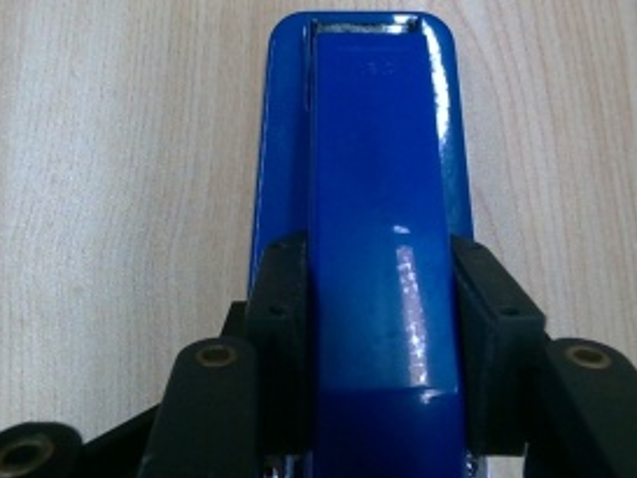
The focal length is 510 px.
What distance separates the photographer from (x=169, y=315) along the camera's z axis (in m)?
0.133

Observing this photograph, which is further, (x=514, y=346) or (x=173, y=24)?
(x=173, y=24)

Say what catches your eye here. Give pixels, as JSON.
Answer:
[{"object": "stapler", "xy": [376, 197]}]

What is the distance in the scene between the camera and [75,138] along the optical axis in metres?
0.141

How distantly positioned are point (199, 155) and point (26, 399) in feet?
0.255

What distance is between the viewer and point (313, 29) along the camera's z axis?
132 mm

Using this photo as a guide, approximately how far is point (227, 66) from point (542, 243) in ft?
0.322

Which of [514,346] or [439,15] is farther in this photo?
[439,15]

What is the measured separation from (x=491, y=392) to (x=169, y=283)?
0.089m

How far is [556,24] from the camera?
140 millimetres

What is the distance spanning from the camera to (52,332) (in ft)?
0.437

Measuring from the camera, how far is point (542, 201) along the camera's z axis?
133 millimetres

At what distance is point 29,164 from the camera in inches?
5.55

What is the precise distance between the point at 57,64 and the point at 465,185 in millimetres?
118

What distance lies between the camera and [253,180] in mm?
137

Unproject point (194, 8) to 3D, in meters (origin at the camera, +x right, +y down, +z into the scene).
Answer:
(-0.035, -0.066, 0.146)

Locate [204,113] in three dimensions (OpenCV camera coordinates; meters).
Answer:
(-0.032, -0.035, 0.141)
